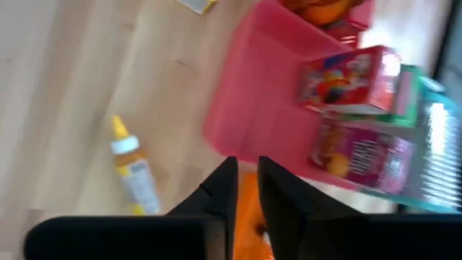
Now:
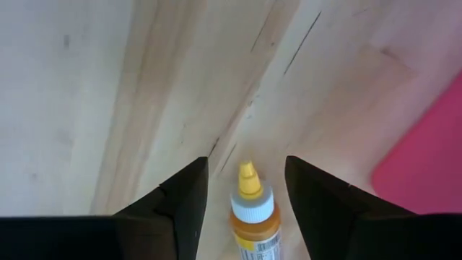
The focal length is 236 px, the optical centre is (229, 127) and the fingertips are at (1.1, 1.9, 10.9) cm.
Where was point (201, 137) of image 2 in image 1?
[91, 99]
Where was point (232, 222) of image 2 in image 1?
[112, 158]
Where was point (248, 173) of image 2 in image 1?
[118, 123]
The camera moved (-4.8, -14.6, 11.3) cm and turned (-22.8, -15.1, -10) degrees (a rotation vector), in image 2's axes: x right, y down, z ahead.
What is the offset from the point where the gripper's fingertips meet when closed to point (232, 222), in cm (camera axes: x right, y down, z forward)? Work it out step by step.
Same point in image 1: (112, 158)
Lens distortion: small
With the camera's turn undone = (112, 158) rotated by (22.8, 15.1, 10) degrees = (184, 49)
Shift in y = 49 - 222 = -173 px
Pixels from centre = 49 - 127 = -78 px
Depth = (focal length · move down - pixels from centre · move ahead) / shift = (236 · (-14.6) - (-78) · 11.3) / (-173) = (-3445.6 - (-881.4)) / (-173) = -2564.2 / (-173) = 14.8 cm
Right of the camera = (x - centre x) · depth / focal length = (232 - 229) · 14.8 / 236 = 0.2 cm
Down from the camera = (y - centre y) · depth / focal length = (222 - 127) · 14.8 / 236 = 6.0 cm
Offset = (right, down, depth) - fingertips = (0.2, 6.0, 14.8) - (1.1, 1.9, 10.9) = (-0.9, 4.1, 3.9) cm
Between the fingers? no
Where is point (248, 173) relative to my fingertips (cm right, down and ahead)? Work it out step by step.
Same point in image 1: (118, 123)
Lens distortion: small
With the camera's turn undone = (118, 123) rotated by (22.8, 15.1, 10) degrees = (191, 13)
Shift in y = 13 - 173 = -160 px
Pixels from centre = 13 - 127 = -114 px
Depth = (focal length · move down - pixels from centre · move ahead) / shift = (236 · (-14.6) - (-114) · 11.3) / (-160) = (-3445.6 - (-1288.2)) / (-160) = -2157.4 / (-160) = 13.5 cm
Right of the camera = (x - centre x) · depth / focal length = (248 - 229) · 13.5 / 236 = 1.1 cm
Down from the camera = (y - centre y) · depth / focal length = (173 - 127) · 13.5 / 236 = 2.6 cm
Offset = (right, down, depth) - fingertips = (1.1, 2.6, 13.5) - (1.1, 1.9, 10.9) = (0.0, 0.7, 2.6) cm
Between the fingers? no
